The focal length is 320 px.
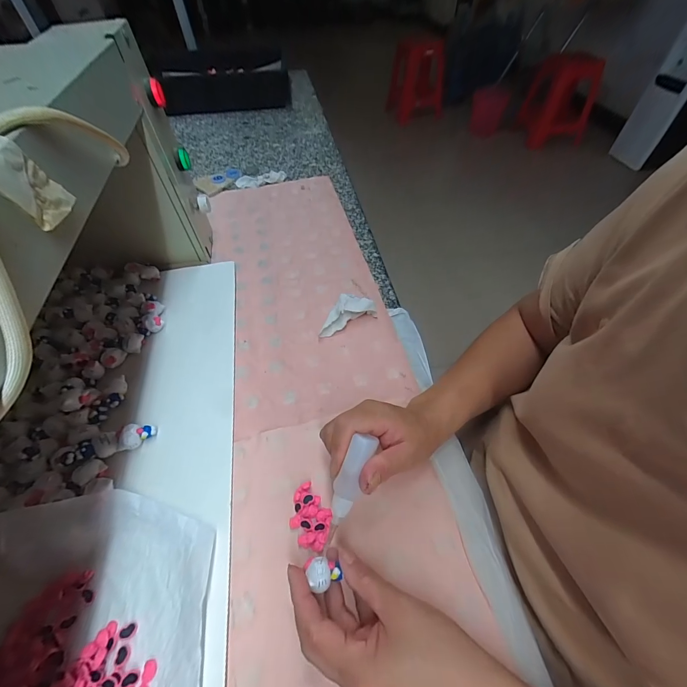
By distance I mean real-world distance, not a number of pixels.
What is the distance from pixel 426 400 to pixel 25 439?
0.425m

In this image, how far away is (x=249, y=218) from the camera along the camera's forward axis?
62.3cm

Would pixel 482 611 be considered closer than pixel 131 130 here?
Yes

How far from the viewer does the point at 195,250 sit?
1.700 ft

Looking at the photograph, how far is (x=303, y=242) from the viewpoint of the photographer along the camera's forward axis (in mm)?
574

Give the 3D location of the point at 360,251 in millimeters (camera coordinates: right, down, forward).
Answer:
(30, -160, 561)

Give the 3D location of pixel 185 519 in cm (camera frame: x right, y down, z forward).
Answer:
(-14.4, 16.0, 29.3)

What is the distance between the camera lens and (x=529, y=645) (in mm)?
247

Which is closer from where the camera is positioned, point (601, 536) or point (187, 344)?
point (601, 536)

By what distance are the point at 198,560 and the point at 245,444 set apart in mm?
111

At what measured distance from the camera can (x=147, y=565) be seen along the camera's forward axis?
0.908ft

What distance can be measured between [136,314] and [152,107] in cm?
26.5

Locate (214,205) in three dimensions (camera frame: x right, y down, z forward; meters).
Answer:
(-0.264, -0.282, 0.656)

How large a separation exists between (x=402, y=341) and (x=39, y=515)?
0.403 metres

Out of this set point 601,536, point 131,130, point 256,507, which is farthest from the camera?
point 131,130

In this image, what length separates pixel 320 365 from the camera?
41.5 centimetres

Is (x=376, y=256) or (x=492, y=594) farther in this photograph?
(x=376, y=256)

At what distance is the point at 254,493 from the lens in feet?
1.061

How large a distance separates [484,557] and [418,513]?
6.5 cm

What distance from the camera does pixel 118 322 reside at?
0.430 meters

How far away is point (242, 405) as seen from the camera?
0.387 m

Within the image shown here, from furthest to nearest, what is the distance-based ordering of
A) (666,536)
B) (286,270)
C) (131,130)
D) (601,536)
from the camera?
(286,270) > (131,130) > (601,536) > (666,536)

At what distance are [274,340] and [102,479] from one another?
0.761 feet
